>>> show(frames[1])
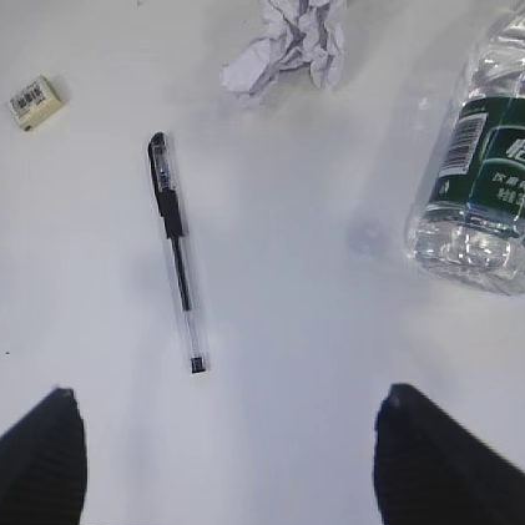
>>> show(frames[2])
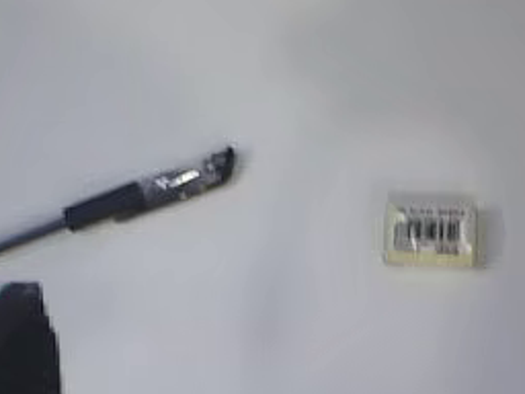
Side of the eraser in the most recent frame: right.
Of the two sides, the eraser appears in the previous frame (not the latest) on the left.
